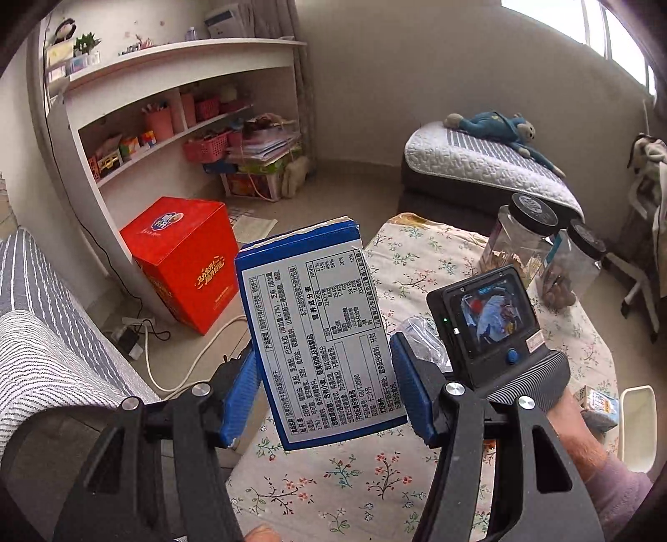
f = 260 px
Input: Taking the point at (264,341) as the reference, how far behind it is the point at (505,387) in depth? No need to be exact.
Output: About 3 centimetres further away.
Input: Give me the range from the camera to the point at (168,186). No need to be exact.
Output: I'd estimate 93 centimetres.
Input: quick q: the point at (334,305) under 21 centimetres from the cam? Return a boolean.
Output: true
Input: What's nearer the camera in this picture, the point at (322,239) or the point at (420,269)?
Output: The point at (322,239), it seems.
